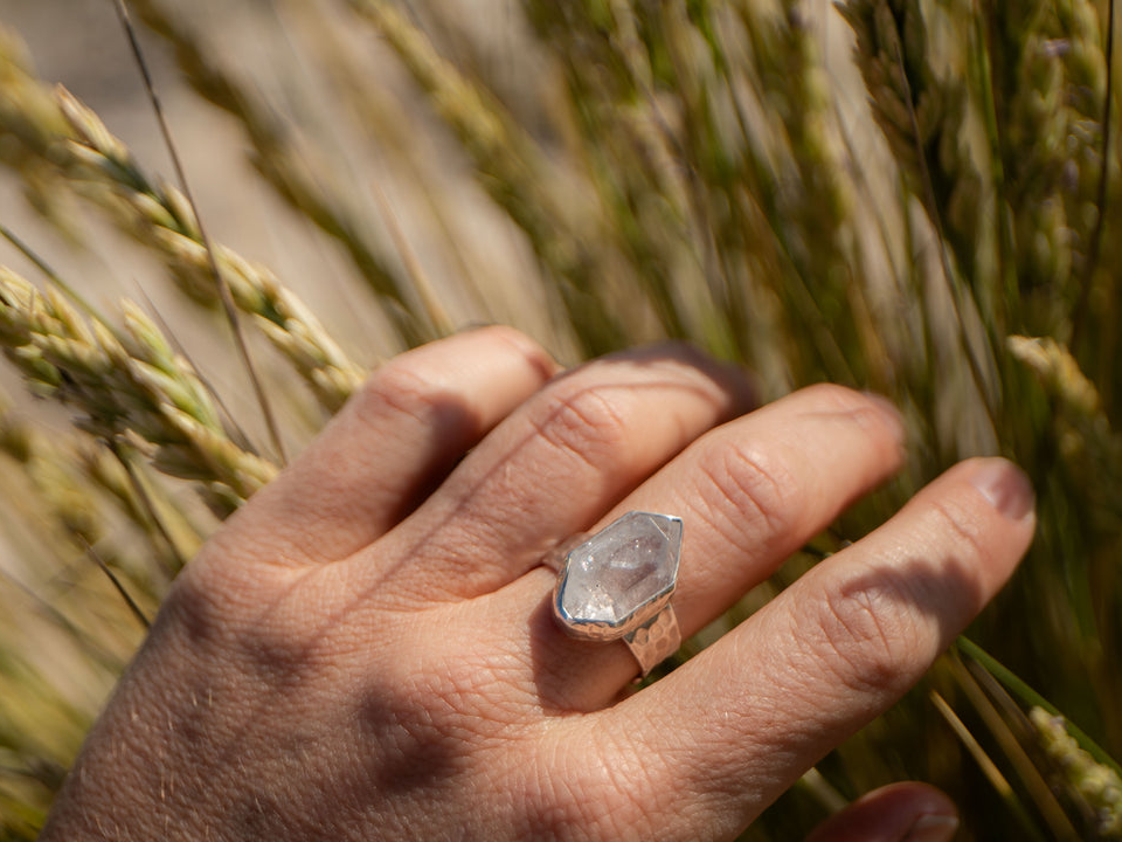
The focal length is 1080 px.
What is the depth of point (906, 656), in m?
0.146
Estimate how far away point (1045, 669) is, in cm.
18.4
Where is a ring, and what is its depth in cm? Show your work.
Position in the image: (622, 586)
Edges: (628, 512), (641, 677)
Size in the image = √((641 − 628)² + (677 − 512)²) = 166 px
Actual size ≈ 2.3 cm
Distance = focal length × actual size ÷ size in the image = 1080 × 2.3 ÷ 166 = 15.0 cm
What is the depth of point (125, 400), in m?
0.147
